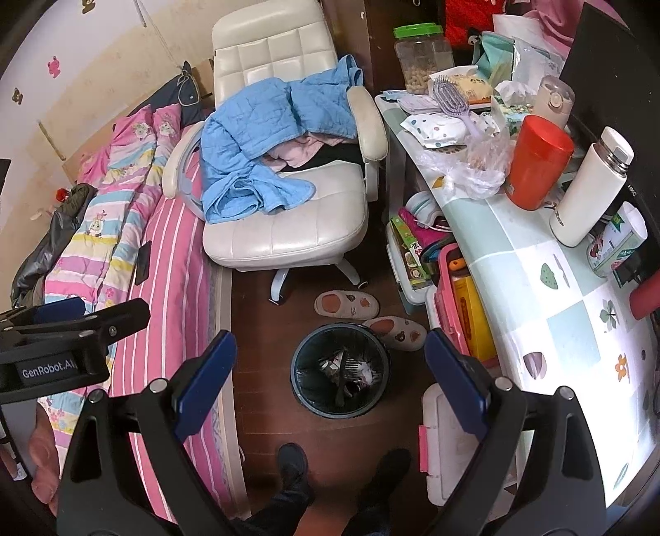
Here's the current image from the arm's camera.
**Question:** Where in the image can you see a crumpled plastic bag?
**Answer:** (474, 165)

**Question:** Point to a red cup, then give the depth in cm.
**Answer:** (537, 161), 23.6 centimeters

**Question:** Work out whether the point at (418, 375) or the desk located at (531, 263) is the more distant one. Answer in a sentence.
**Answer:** It's the point at (418, 375).

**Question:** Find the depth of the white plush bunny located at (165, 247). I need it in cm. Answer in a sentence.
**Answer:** I don't see any white plush bunny in this image.

